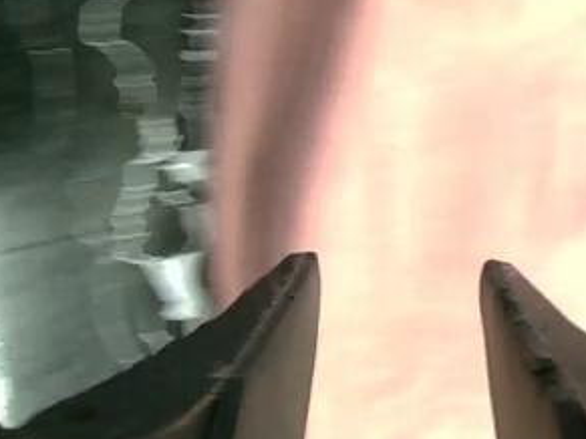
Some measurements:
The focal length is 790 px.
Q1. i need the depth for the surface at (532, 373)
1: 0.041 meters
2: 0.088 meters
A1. 2

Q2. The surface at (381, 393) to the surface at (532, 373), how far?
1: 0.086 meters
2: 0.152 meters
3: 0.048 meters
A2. 2

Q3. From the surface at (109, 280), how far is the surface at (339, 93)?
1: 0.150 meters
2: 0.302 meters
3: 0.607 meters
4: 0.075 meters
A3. 4

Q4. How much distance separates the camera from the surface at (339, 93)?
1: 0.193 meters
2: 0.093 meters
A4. 1

